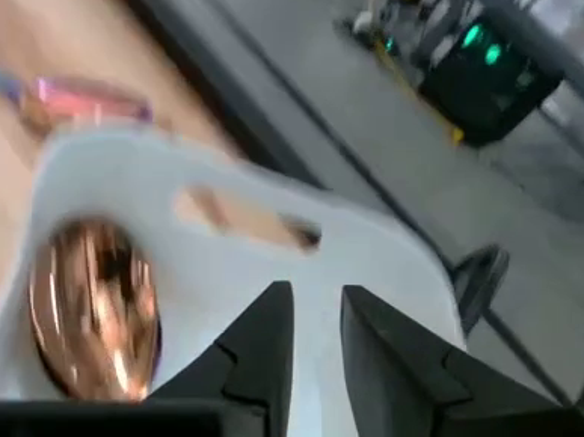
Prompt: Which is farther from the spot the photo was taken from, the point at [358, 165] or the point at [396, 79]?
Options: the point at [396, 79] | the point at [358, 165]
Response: the point at [396, 79]

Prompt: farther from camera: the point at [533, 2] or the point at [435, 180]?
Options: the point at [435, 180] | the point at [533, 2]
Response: the point at [533, 2]

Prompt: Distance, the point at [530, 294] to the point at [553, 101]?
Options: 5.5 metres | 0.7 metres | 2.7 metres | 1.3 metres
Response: 1.3 metres

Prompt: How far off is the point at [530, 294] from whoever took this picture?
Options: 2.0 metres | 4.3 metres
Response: 2.0 metres

